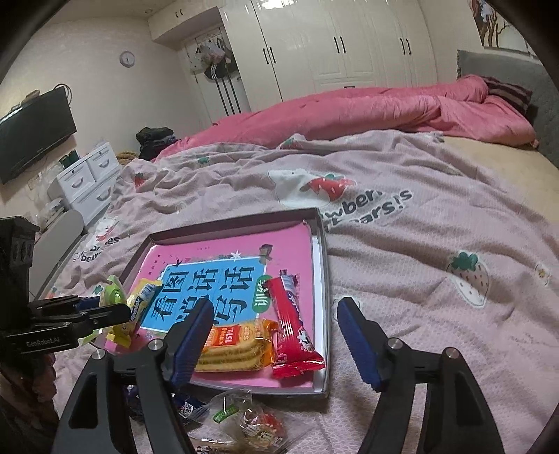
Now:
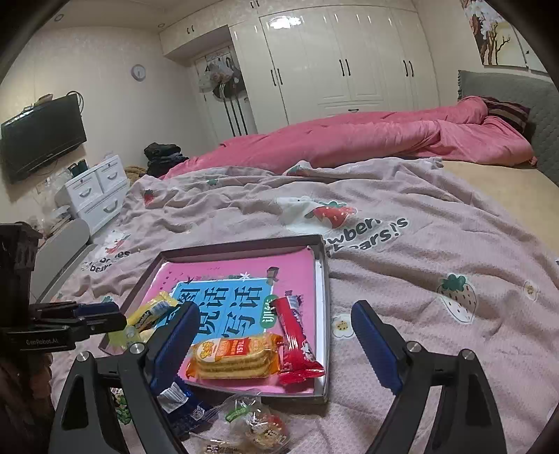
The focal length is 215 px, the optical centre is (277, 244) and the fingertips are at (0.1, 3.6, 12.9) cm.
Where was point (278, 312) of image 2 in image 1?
[272, 295]
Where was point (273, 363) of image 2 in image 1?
[266, 354]
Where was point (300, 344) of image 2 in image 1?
[297, 331]
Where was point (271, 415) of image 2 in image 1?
[264, 414]
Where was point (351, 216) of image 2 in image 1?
[351, 188]
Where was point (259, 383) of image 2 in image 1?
[251, 376]
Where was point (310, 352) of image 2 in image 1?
[307, 340]
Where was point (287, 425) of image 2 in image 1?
[284, 424]
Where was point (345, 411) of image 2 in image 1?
[348, 408]
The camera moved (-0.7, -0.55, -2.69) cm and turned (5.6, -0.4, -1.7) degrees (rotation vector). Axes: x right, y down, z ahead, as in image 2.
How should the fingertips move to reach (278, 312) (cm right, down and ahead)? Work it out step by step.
Same point in image 1: (272, 295)
Lens distortion: small
Corrected for the turn = (272, 295) rotated by (-5.6, 0.4, 1.7) degrees = (272, 318)
Disparity in x = 272 - 278 = -6 px, too small to triangulate
Estimated depth ≈ 21.9 cm
Right of the camera ≈ 0.2 cm
Down from the camera ≈ 7.2 cm
Offset = (right, down, depth) - fingertips = (0.2, 7.2, 21.9) - (0.1, 3.6, 12.9) = (0.1, 3.6, 9.0) cm
Between the fingers? no
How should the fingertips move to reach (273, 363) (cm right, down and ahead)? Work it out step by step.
Same point in image 1: (266, 354)
Lens distortion: too large to triangulate
Estimated depth ≈ 17.2 cm
Right of the camera ≈ -0.3 cm
Down from the camera ≈ 10.8 cm
Offset = (right, down, depth) - fingertips = (-0.3, 10.8, 17.2) - (0.1, 3.6, 12.9) = (-0.4, 7.2, 4.3) cm
Between the fingers? no
